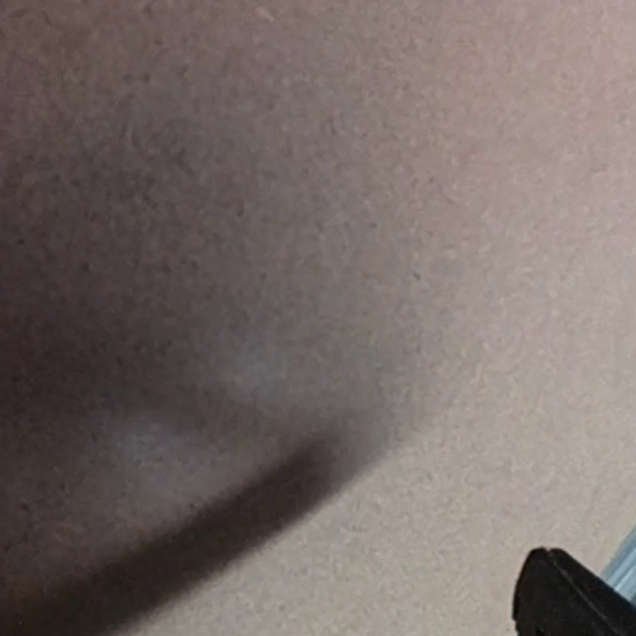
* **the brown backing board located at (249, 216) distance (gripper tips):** 61 millimetres
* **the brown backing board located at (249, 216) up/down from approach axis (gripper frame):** up 53 millimetres
